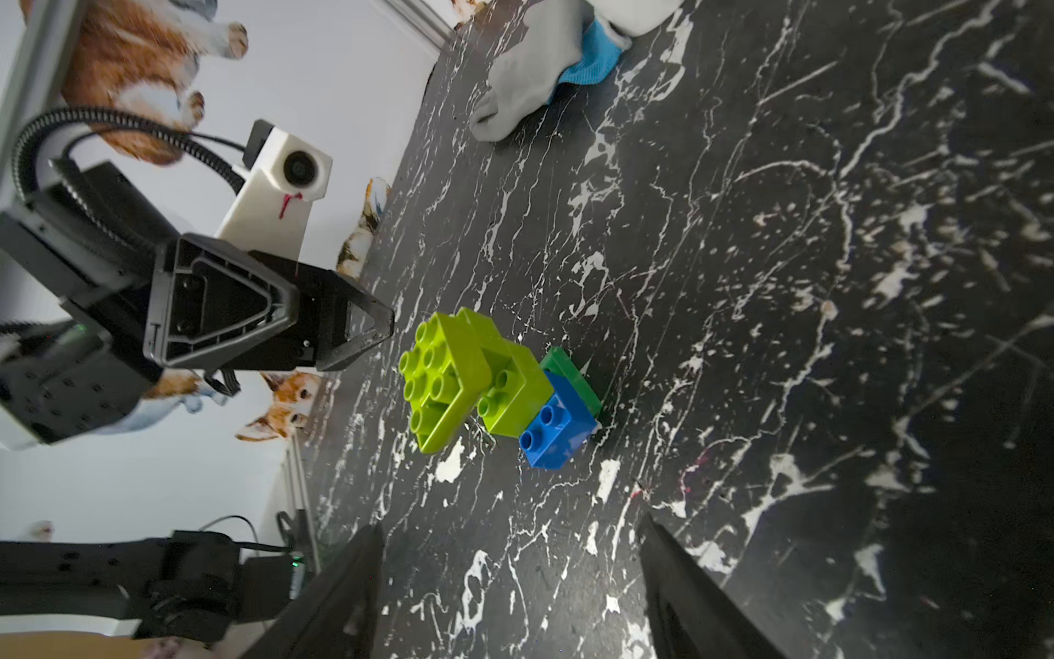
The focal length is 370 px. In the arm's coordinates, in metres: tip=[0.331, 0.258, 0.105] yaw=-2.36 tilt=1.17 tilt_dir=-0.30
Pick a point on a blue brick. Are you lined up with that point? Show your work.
Blue brick: pixel (555, 433)
Going straight down, the gripper lands at: (685, 544)
Offset right in the picture ≈ -0.033 m
Offset up in the picture ≈ 0.041 m
Picture right, in the arm's axes = (cos(yaw), sin(yaw)) = (cos(-2.36), sin(-2.36)) = (-0.710, -0.704)
Picture up, in the arm's axes = (-sin(yaw), cos(yaw)) = (0.704, -0.710)
Move = offset right × picture right + offset up × picture up = -0.033 × (-0.710, -0.704) + 0.041 × (0.704, -0.710) = (0.052, -0.006) m
New position = tip + move = (0.331, 0.258) + (0.052, -0.006) = (0.383, 0.252) m
Distance to move = √(0.052² + (-0.006)²) = 0.052 m
Lined up (within 0.02 m)? 0.052 ≥ 0.02, so no
